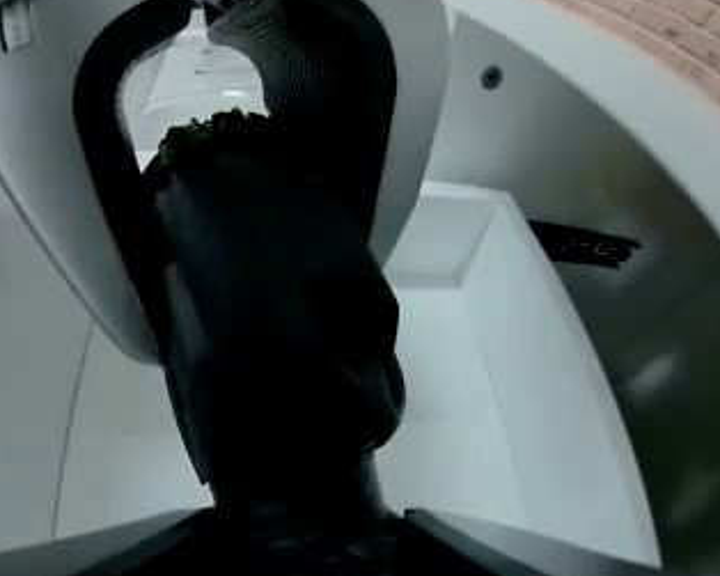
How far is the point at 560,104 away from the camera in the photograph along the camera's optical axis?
0.865ft

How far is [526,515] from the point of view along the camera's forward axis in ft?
0.686

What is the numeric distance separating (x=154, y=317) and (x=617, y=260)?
43.8 centimetres

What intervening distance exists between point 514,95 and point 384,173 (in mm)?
225

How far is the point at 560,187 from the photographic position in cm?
30.4

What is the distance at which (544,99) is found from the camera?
0.854ft

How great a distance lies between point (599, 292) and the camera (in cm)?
37.3

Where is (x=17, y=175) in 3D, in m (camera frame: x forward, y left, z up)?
(0.055, 0.072, 0.028)

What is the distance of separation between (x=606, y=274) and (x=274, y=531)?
422 mm

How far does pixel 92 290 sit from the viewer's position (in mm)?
76

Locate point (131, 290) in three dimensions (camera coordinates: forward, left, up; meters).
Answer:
(0.081, 0.060, 0.001)

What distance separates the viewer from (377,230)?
0.369ft

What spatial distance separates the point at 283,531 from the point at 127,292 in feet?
0.256

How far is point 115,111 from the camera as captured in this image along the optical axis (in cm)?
6.5

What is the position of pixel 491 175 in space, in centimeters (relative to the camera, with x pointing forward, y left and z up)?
(29.0, -11.1, 9.6)

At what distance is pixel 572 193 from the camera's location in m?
0.309
